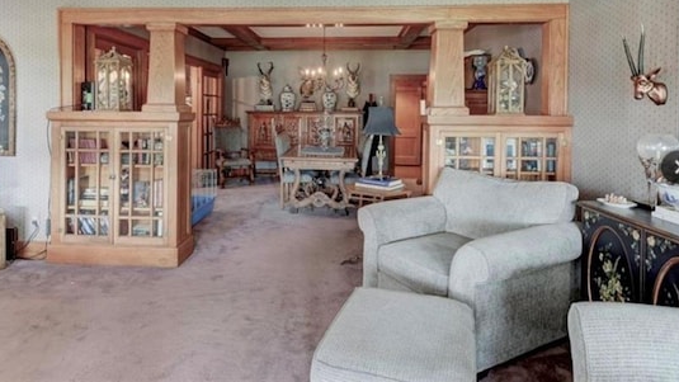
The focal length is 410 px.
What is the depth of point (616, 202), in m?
2.166
